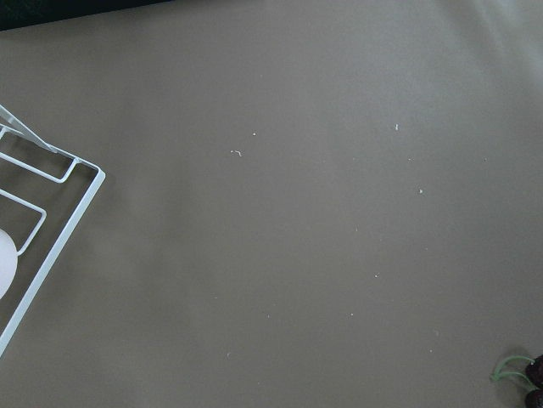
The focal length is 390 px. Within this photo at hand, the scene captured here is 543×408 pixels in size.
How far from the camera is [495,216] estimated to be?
15.13 inches

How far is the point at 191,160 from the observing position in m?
0.382

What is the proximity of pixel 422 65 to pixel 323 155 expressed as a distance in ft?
0.515

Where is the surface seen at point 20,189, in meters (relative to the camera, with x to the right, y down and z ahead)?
(-0.232, -0.015, 0.364)

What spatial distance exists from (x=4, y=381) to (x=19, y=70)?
29.4 cm

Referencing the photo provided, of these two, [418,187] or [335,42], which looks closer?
[418,187]

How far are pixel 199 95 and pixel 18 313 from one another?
0.256 m

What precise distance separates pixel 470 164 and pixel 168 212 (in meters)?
0.302

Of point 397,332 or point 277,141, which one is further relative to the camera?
point 277,141

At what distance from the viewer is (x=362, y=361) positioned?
1.117 ft

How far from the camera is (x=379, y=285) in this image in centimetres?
35.9

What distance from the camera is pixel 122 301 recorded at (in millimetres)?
343

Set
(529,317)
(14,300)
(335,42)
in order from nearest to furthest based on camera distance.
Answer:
(14,300) → (529,317) → (335,42)

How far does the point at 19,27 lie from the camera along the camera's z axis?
1.356ft

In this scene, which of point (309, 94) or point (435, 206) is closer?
point (435, 206)

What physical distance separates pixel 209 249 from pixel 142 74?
195 mm

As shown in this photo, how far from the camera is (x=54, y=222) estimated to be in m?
0.358

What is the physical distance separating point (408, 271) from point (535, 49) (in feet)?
0.994

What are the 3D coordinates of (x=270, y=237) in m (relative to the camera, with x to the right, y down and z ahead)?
(-0.002, 0.029, 0.365)

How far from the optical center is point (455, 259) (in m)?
0.370

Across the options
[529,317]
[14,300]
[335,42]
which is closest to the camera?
[14,300]

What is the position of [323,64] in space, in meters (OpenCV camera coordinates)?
(0.055, -0.151, 0.421)

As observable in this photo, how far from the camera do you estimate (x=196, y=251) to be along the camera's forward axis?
0.358 metres
